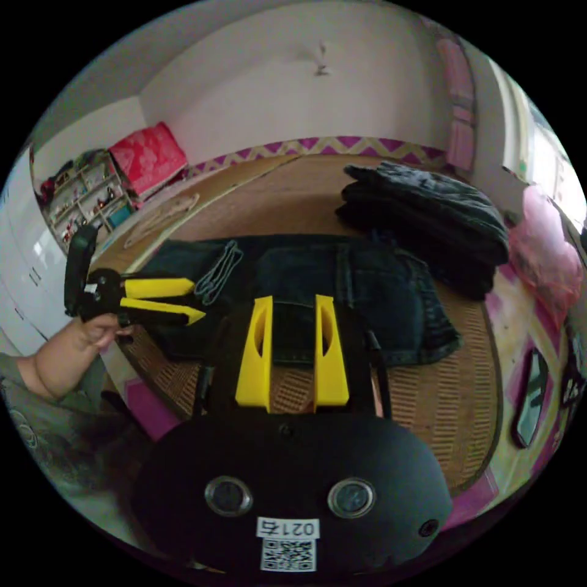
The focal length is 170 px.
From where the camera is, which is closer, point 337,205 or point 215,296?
point 215,296

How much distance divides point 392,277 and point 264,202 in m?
0.524

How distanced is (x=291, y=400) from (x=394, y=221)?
1.146 feet

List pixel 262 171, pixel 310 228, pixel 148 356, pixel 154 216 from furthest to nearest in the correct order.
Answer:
pixel 262 171
pixel 154 216
pixel 310 228
pixel 148 356

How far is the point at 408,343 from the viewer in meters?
0.170

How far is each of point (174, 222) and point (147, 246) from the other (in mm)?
159

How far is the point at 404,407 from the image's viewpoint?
0.504ft

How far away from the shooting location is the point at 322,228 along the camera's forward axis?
39.5 centimetres

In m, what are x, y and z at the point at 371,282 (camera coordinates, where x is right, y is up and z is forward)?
(0.105, 0.020, 0.224)

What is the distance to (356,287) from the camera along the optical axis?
224 mm

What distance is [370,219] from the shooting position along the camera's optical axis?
1.078ft

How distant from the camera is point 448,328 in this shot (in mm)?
164

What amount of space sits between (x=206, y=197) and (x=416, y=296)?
0.983 m

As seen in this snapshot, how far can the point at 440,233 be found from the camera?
22.4 centimetres

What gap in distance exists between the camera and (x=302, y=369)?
208 mm

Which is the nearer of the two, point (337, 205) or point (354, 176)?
point (354, 176)

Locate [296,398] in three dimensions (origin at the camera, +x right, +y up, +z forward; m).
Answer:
(0.002, -0.122, 0.187)

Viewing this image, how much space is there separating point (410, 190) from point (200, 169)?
2574 mm

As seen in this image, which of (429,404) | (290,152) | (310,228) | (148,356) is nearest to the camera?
(429,404)

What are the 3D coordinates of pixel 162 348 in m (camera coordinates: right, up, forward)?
(-0.233, -0.091, 0.247)

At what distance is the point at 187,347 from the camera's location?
23.9cm

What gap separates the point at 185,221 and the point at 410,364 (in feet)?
2.686

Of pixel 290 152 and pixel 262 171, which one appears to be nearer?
pixel 262 171
